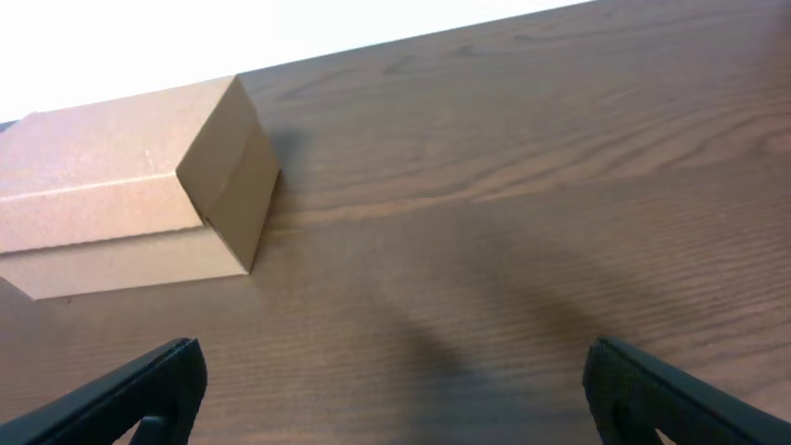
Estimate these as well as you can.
Q: Checking alignment with the small brown cardboard container near (139,173): does the arm go left or right?
A. left
B. right
A: A
Q: What forward distance along the approach axis separates the fingertips from the small brown cardboard container near (139,173)?
A. 10.6 centimetres
B. 15.7 centimetres
A: B
